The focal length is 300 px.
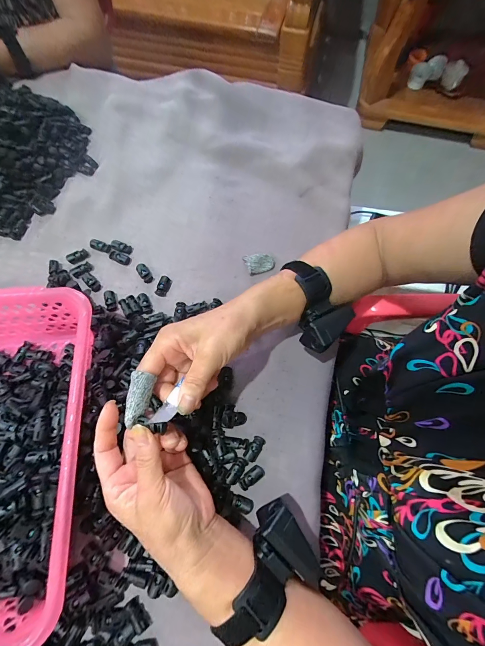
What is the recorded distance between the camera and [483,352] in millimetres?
222

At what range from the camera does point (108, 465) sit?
265mm

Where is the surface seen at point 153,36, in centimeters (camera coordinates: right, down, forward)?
(-34.0, -110.1, 114.8)

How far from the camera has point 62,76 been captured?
1.819 ft

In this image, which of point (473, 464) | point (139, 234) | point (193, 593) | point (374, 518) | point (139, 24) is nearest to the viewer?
point (473, 464)

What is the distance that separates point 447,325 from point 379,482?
18.1cm

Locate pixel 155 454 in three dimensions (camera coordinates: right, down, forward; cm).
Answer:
(-7.3, 11.2, 25.3)

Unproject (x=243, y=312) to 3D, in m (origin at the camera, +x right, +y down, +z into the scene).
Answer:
(0.001, -0.010, 0.292)

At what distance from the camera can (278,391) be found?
1.183 feet

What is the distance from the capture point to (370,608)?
14.34 inches

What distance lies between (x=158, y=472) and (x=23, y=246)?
0.388 m

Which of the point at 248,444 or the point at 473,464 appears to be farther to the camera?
the point at 248,444

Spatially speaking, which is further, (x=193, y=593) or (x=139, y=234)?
(x=139, y=234)

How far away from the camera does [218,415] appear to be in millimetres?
342

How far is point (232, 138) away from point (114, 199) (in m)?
0.219

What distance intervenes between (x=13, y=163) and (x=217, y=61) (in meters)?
1.103

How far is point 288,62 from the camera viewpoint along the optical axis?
1093 mm

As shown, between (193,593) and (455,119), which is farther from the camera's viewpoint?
(455,119)

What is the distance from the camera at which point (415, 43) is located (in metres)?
1.170

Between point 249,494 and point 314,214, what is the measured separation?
0.390 meters

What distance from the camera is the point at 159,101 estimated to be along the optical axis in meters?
0.518

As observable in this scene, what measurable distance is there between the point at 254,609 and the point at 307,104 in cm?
68.7

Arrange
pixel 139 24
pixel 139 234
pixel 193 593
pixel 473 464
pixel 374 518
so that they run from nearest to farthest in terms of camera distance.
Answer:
1. pixel 473 464
2. pixel 193 593
3. pixel 374 518
4. pixel 139 234
5. pixel 139 24
